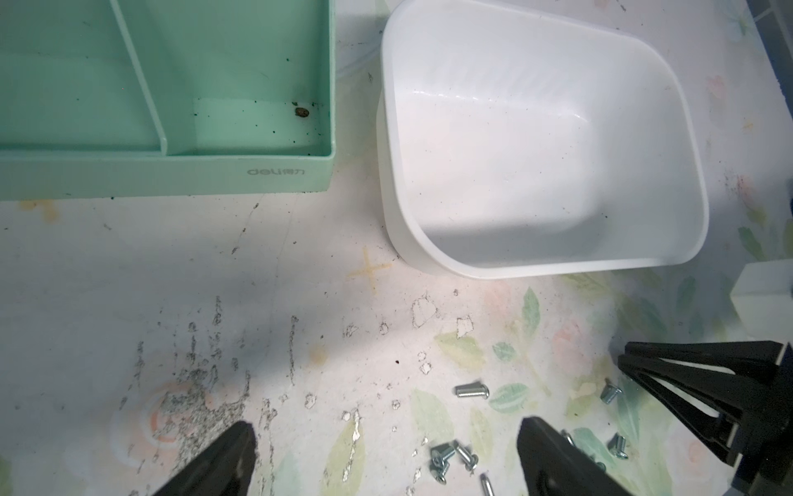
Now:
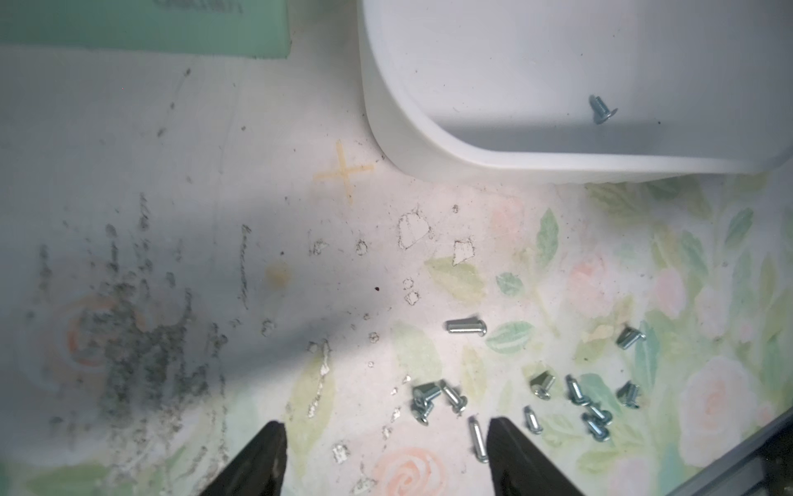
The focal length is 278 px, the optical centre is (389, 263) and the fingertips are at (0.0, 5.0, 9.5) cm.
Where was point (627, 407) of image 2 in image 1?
[618, 458]
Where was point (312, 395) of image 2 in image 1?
[345, 460]
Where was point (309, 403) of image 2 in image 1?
[343, 467]
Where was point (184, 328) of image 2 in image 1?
[243, 404]
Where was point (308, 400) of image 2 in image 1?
[342, 465]
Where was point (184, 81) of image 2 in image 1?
[253, 212]
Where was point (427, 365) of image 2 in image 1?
[441, 427]
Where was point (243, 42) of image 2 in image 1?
[299, 186]
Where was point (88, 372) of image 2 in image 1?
[164, 448]
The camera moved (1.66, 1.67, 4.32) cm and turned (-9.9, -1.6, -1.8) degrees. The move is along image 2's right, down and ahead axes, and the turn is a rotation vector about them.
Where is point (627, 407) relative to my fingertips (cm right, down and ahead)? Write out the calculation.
Same point in image 1: (618, 458)
Lens distortion: small, but non-square pixels can throw off triangulation
Depth ≈ 20.6 cm
Right of the camera ≈ 17.7 cm
Down from the camera ≈ 10.0 cm
From the fingertips = (right, down, depth) - fingertips = (17.7, 10.0, 20.6) - (0.0, 5.0, 9.5) = (17.7, 5.0, 11.1) cm
If I closed now, would that point be between the fingertips? no
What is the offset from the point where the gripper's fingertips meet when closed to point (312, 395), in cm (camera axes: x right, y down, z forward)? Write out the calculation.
Same point in image 1: (345, 460)
Lens distortion: small
Corrected for the turn = (345, 460) rotated by (9.9, 1.6, 1.8) degrees = (352, 393)
Shift in x = 352 - 312 = 40 px
Pixels from centre = 352 - 389 = -37 px
Depth = (focal length · move right - pixels from centre · move ahead) / shift = (278 · 1.66 - (-37) · 4.32) / 40 = (461.48 - (-159.84)) / 40 = 621.32 / 40 = 15.5 cm
Right of the camera ≈ -4.3 cm
Down from the camera ≈ 6.9 cm
From the fingertips = (right, down, depth) - fingertips = (-4.3, 6.9, 15.5) - (0.0, 5.0, 9.5) = (-4.3, 1.9, 6.0) cm
If I closed now, would that point be between the fingertips? no
